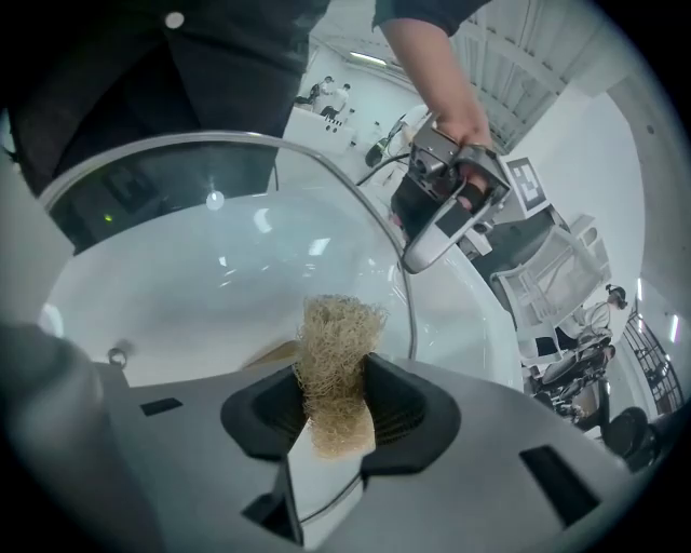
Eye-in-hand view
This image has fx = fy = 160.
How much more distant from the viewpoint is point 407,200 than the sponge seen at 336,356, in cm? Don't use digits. Ten centimetres.
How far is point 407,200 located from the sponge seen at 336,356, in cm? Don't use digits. Nineteen centimetres.
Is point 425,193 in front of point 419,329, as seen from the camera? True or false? True.
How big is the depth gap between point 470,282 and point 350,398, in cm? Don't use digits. Sixteen centimetres.
